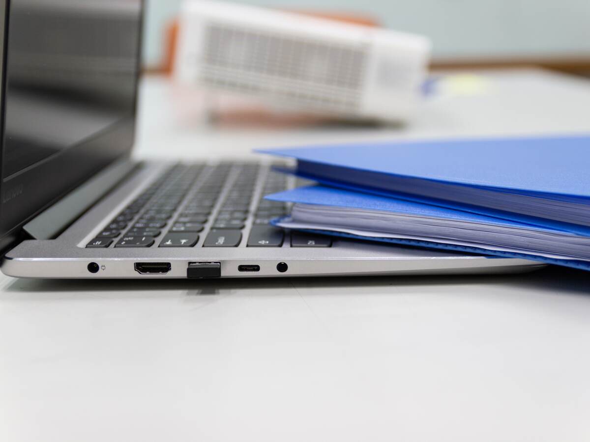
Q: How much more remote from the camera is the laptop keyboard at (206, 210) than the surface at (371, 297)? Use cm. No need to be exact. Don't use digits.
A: Six centimetres.
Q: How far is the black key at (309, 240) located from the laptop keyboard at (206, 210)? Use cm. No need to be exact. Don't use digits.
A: Seven centimetres.
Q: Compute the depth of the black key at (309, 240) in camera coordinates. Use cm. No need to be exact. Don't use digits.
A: Thirty-seven centimetres.
